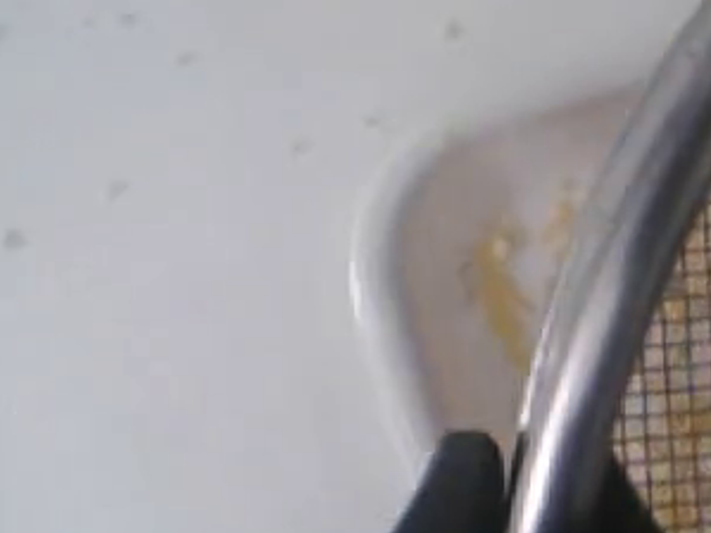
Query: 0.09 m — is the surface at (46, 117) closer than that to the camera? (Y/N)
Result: N.
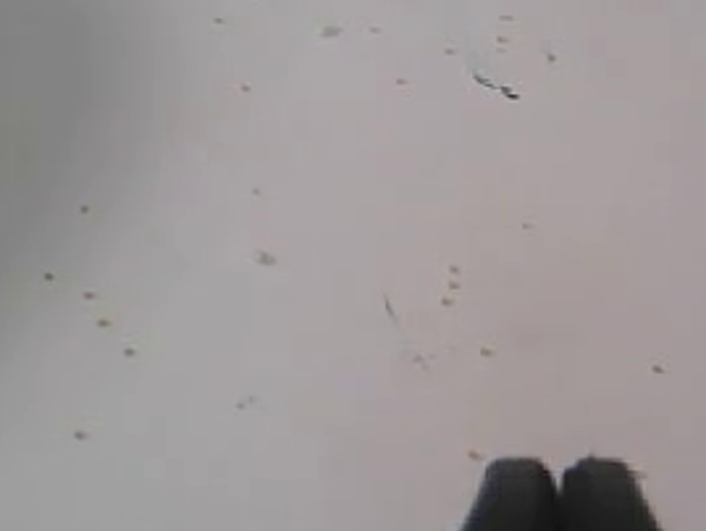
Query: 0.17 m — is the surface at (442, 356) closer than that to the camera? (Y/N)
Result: N.
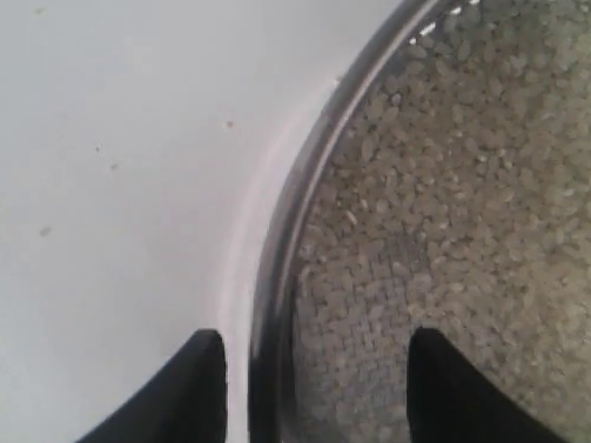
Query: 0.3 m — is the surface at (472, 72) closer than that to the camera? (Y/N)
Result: Y.
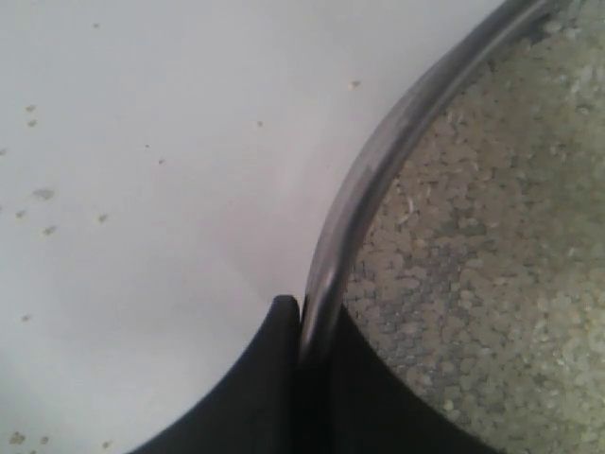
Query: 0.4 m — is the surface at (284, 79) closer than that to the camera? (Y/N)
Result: Y.
